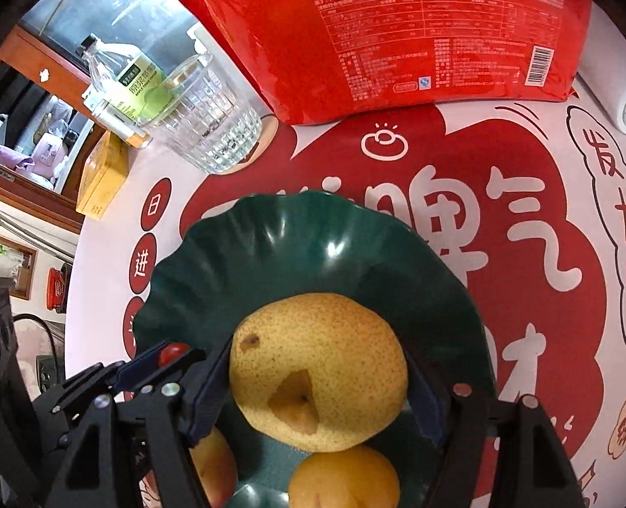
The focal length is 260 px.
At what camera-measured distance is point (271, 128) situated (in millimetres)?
207

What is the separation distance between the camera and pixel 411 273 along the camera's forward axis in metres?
0.111

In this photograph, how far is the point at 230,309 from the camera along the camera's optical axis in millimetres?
156

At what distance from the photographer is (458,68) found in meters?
0.117

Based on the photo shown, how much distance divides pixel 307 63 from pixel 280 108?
0.052 meters

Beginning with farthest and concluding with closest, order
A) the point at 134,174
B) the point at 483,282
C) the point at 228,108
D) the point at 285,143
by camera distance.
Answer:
1. the point at 134,174
2. the point at 285,143
3. the point at 228,108
4. the point at 483,282

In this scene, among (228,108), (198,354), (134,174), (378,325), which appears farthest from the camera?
(134,174)

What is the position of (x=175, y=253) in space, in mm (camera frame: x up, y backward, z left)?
(2, -168, 99)

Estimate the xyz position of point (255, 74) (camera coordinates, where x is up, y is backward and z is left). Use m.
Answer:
(0.122, -0.140, 0.039)

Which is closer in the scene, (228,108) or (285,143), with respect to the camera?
(228,108)

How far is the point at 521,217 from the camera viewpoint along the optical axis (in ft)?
0.383

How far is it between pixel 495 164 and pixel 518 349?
11.5 cm

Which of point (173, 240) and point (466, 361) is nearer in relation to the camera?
point (466, 361)

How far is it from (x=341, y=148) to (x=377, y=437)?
0.183 metres

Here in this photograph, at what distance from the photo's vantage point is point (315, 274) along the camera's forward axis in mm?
138

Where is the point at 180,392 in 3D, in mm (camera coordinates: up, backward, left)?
(-46, -69, 45)

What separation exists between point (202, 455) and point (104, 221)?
14.45 inches

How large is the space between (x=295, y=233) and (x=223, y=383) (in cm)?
8.6

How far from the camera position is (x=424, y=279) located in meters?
0.107

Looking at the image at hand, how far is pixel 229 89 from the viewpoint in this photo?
0.161 metres

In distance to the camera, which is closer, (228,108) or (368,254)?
(368,254)

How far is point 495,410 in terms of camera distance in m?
0.058

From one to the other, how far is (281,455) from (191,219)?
0.650ft
